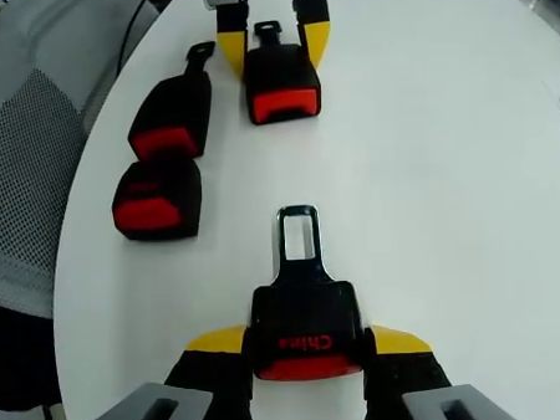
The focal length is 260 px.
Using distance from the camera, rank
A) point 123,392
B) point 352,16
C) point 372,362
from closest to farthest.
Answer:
point 372,362 < point 123,392 < point 352,16

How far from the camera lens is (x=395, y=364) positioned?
2.86 inches

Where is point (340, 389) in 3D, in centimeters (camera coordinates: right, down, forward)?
(3.0, 9.4, 11.3)

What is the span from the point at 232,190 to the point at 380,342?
0.122 metres

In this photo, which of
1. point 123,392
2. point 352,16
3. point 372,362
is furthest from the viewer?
point 352,16

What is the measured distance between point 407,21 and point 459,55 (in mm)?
82

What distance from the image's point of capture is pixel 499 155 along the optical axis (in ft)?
0.567

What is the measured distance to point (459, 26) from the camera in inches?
9.96

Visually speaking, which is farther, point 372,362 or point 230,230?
point 230,230

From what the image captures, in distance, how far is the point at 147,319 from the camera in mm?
133

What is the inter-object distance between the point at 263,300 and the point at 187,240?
2.44 inches

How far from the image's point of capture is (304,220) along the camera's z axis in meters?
0.149

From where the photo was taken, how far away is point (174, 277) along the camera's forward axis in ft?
0.472

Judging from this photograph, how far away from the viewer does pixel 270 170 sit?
0.172 meters

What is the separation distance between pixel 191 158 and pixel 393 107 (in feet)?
0.536

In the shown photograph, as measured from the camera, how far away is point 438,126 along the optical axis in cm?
18.6

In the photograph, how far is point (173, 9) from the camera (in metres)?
0.318

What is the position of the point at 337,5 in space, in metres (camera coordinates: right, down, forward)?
(0.071, -0.276, 0.270)

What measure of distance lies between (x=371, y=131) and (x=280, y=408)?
19.2 centimetres

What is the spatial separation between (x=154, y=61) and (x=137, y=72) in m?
0.024

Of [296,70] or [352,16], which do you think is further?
[352,16]

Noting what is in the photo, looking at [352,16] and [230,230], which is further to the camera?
[352,16]

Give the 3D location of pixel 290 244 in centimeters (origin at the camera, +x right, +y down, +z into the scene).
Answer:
(0.6, 1.9, 14.3)
